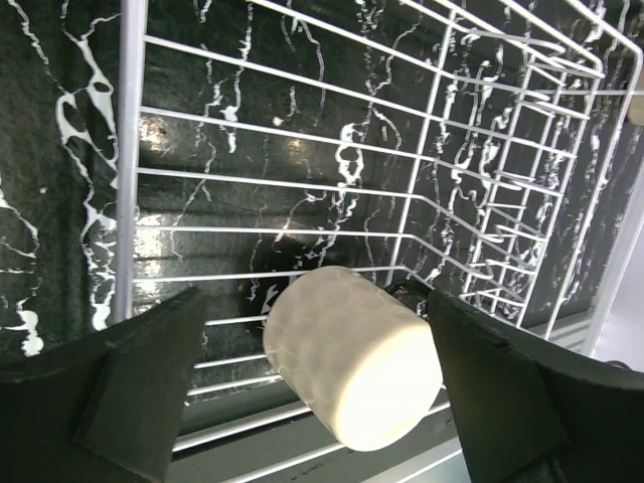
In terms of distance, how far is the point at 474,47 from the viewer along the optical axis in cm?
32.2

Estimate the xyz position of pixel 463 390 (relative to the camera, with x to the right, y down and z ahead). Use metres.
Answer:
(0.040, 0.042, 0.112)

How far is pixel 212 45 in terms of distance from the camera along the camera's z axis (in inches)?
8.30

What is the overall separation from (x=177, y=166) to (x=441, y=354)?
0.170m

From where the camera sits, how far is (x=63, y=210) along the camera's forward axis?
195 millimetres

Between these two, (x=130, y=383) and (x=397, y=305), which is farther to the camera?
(x=397, y=305)

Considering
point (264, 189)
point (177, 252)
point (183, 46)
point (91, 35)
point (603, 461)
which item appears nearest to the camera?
point (603, 461)

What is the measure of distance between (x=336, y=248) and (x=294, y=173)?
70 millimetres

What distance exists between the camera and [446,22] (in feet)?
0.959

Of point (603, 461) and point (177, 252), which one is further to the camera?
point (177, 252)

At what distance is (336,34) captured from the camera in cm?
25.0

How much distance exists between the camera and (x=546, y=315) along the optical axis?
0.566 metres

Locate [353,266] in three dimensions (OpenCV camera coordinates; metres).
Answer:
(0.024, 0.017, 0.318)

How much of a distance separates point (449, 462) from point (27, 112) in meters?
0.579

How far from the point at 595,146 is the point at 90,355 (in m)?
0.591

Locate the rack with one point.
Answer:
(132, 151)

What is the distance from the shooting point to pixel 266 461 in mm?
325

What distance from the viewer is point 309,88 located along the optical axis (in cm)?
25.0
